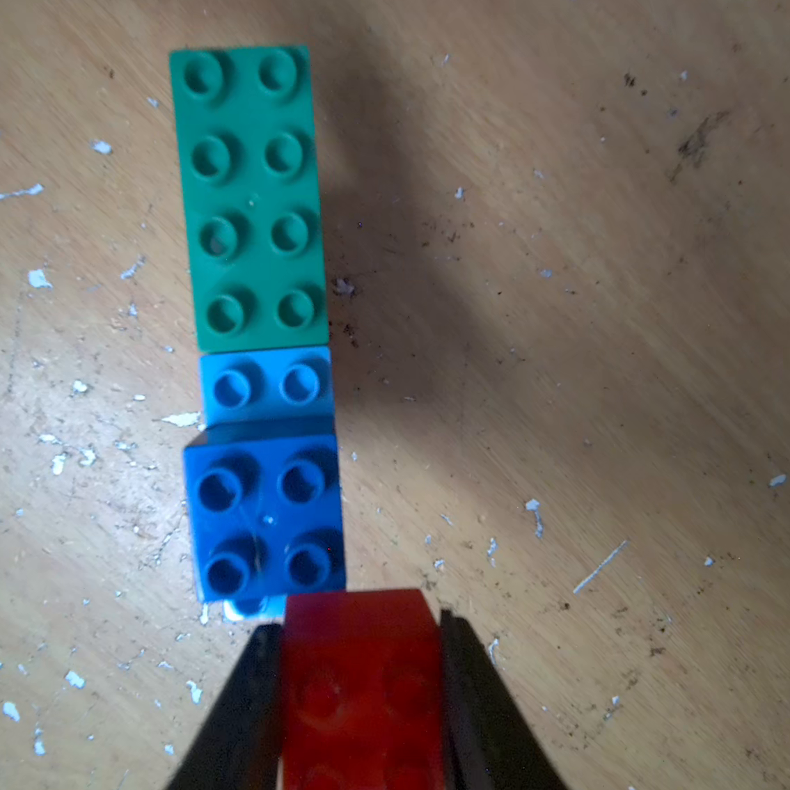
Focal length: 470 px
Q1. Which direction, left or right, aligns the end effector with the green toy block at 242,91?
A1. left

Q2. how far is the green toy block at 242,91 in front of gripper along the direction its pointing
A2. 6.0 centimetres

